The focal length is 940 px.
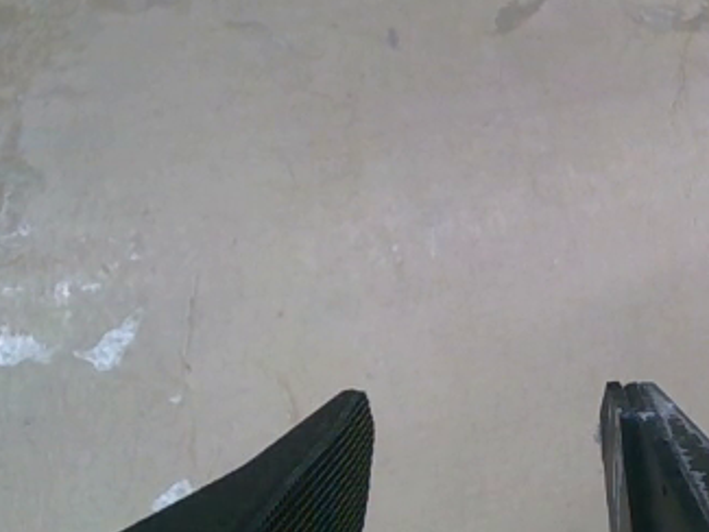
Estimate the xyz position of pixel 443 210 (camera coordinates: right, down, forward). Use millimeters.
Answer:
(42, -26, 435)

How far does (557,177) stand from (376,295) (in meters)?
0.105

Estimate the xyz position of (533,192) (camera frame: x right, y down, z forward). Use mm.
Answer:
(85, -35, 438)

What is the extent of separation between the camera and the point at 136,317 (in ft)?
1.367

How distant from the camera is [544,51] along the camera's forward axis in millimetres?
463

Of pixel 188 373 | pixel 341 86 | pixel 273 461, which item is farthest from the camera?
pixel 341 86

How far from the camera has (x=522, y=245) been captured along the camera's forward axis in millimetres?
430

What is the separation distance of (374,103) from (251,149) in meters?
0.061

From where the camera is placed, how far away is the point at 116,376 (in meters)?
0.409

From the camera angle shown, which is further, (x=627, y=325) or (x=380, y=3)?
(x=380, y=3)

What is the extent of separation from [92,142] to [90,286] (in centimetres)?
6.6

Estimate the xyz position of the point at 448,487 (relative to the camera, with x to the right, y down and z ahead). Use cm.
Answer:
(4.0, 9.3, 39.5)

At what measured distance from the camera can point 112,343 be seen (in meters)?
0.413

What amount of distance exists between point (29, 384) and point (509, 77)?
0.825 feet

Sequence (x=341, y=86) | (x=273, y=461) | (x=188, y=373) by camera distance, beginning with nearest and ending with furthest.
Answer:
1. (x=273, y=461)
2. (x=188, y=373)
3. (x=341, y=86)

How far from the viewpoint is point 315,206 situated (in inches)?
17.10

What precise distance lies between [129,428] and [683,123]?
0.959 feet

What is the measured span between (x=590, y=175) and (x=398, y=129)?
0.310ft

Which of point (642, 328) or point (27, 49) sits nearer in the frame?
point (642, 328)

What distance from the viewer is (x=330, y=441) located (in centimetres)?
11.7

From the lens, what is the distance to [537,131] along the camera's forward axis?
1.472 ft

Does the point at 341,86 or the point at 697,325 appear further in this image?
the point at 341,86

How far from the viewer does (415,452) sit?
0.399 metres
